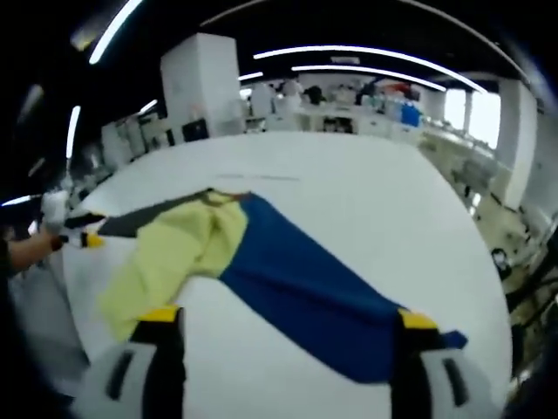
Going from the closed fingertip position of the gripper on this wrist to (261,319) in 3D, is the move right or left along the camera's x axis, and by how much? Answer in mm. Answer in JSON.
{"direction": "left", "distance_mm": 38}

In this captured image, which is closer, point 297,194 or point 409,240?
point 409,240

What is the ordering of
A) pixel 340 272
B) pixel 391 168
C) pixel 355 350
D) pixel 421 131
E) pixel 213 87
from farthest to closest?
1. pixel 213 87
2. pixel 421 131
3. pixel 391 168
4. pixel 340 272
5. pixel 355 350

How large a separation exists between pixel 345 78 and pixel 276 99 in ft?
14.502

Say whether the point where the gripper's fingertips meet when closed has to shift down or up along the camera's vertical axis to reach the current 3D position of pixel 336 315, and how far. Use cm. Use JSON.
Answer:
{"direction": "down", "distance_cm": 4.1}

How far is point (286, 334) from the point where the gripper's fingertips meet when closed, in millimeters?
69

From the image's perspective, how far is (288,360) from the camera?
0.472 feet

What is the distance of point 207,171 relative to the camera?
56.7 centimetres

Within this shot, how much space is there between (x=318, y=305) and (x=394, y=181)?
38.2 centimetres

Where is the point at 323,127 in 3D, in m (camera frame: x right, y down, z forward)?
(0.981, -2.581, 4.268)

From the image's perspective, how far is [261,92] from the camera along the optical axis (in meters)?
1.963

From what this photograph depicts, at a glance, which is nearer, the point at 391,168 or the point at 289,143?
the point at 391,168

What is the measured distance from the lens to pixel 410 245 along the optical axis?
9.35 inches

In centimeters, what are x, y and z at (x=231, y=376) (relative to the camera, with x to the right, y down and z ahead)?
(-5.4, 14.9, 13.0)

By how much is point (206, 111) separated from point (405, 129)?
2.783 meters

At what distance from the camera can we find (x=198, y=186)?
479 millimetres

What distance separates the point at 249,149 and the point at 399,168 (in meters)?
0.575

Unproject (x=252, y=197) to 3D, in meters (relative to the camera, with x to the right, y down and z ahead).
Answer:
(-0.069, -0.059, 0.375)

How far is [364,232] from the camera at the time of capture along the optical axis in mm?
272

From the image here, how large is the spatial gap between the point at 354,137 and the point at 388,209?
628 millimetres

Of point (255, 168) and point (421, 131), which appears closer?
point (255, 168)

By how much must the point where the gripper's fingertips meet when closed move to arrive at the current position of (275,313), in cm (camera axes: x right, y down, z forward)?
(-2.3, 4.1, 5.8)

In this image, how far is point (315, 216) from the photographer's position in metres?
0.317

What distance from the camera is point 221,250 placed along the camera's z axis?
0.261 metres

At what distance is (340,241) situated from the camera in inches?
10.40

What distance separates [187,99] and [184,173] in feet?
8.712

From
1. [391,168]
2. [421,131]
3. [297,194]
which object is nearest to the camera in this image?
[297,194]
